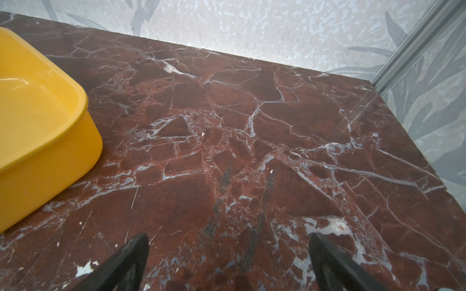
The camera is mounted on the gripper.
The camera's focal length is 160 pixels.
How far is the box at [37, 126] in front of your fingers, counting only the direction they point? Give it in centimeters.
12cm
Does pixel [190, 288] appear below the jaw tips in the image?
yes
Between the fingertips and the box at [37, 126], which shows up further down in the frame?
the fingertips
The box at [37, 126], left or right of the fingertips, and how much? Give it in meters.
left 0.23m
